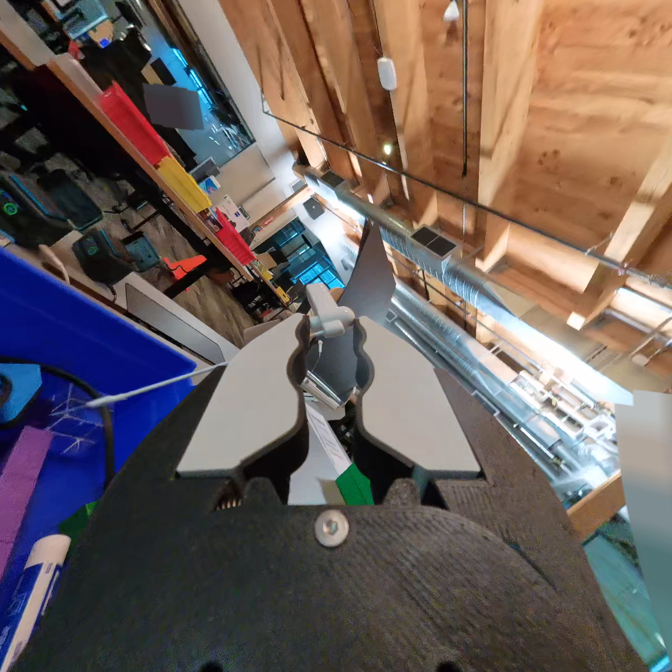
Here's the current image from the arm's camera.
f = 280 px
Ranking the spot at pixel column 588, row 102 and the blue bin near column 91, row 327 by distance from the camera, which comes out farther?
The spot at pixel column 588, row 102
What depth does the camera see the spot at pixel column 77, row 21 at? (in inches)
Roughly 78.3 inches
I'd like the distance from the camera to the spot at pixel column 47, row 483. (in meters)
Roughly 0.213 meters
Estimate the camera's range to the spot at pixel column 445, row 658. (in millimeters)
Roughly 37 millimeters
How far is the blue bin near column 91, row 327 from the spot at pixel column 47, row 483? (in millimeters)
Roughly 122 millimeters
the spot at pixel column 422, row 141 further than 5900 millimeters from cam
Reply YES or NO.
NO
